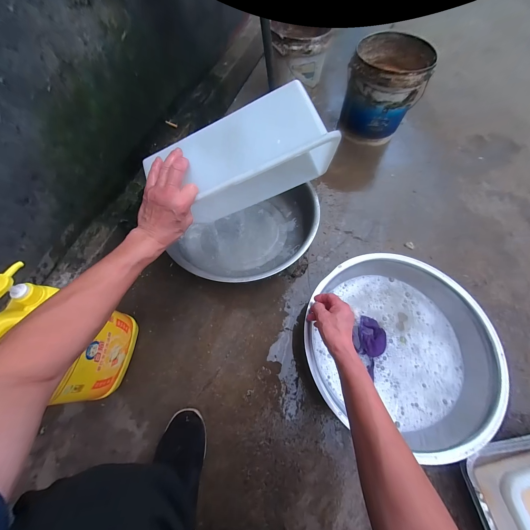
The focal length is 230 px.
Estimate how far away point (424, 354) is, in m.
0.481
